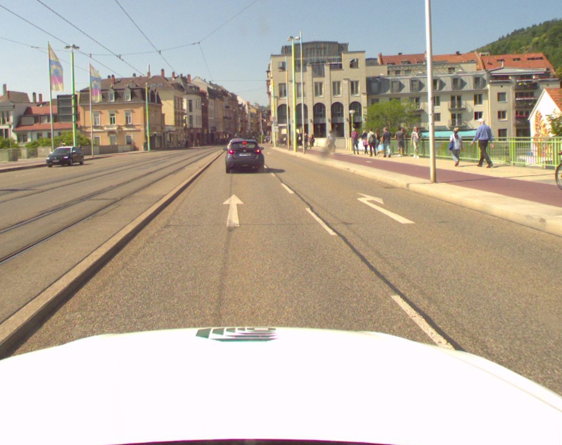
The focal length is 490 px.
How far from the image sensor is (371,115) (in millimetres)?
71447

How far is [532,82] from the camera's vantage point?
76174 mm

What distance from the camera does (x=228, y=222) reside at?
29.4 feet

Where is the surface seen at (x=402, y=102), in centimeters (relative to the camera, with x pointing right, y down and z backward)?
(1714, -1714, -7123)

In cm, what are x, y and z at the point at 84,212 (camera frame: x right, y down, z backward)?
(-406, -19, -975)

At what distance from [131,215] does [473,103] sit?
255 ft

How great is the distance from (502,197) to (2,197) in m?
12.4

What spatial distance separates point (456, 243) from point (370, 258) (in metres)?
1.50

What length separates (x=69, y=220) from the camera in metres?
8.81

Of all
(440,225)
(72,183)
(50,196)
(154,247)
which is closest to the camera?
(154,247)

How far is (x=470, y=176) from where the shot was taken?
15207 mm

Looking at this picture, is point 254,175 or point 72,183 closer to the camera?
point 72,183

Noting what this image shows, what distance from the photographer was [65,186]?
15.7 m

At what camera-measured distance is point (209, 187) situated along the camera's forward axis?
1535 centimetres

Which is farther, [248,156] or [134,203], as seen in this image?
[248,156]

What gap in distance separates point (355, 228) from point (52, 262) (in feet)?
15.6

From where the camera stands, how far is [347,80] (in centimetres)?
7686

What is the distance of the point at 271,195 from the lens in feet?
42.8

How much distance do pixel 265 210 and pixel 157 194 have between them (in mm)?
3785

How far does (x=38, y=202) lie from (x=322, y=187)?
8.10 metres

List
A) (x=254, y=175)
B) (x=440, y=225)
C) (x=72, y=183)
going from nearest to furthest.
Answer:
1. (x=440, y=225)
2. (x=72, y=183)
3. (x=254, y=175)

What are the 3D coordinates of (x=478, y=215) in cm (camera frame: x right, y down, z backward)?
(362, -19, -969)

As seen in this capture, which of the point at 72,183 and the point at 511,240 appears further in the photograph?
the point at 72,183
